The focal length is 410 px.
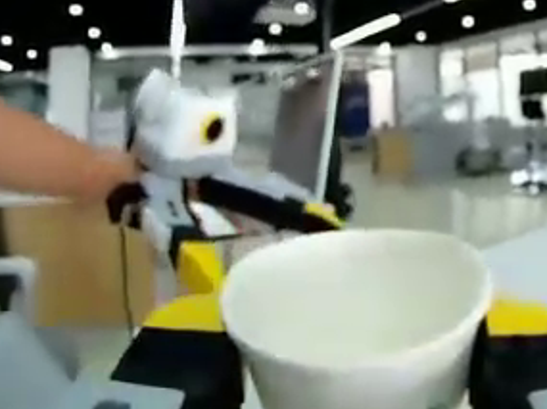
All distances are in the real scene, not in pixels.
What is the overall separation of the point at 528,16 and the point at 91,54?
7.24 m

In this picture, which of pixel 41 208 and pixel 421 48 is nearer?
pixel 41 208

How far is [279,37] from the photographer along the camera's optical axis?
19.961 ft

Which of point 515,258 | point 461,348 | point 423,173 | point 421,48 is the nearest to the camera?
point 461,348

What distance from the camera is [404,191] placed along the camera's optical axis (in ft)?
17.00

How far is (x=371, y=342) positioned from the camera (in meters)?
0.13

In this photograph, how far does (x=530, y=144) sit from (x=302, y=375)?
5.99 meters

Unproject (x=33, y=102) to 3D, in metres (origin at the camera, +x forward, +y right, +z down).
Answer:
(6.171, -4.333, -1.493)

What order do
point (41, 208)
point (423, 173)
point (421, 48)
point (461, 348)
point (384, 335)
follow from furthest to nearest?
point (421, 48)
point (423, 173)
point (41, 208)
point (384, 335)
point (461, 348)

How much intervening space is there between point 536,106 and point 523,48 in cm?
163.9

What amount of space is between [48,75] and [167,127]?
7.29 metres

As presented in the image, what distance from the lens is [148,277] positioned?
194.2 centimetres

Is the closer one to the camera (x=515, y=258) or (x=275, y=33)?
(x=515, y=258)

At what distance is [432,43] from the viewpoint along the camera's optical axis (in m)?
5.89

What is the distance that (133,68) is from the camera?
6.52 metres

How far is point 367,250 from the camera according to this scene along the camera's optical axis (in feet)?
0.42

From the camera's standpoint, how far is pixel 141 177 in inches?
12.79

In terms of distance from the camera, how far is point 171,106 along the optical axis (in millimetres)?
310

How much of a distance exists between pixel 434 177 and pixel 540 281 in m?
5.20

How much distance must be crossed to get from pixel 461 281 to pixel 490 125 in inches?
242.49

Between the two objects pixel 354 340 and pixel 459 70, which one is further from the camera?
pixel 459 70

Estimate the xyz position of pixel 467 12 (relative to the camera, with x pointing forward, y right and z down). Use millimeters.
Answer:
(4885, 2748, -2712)

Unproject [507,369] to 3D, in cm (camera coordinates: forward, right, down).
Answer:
(7.6, 4.9, 4.0)
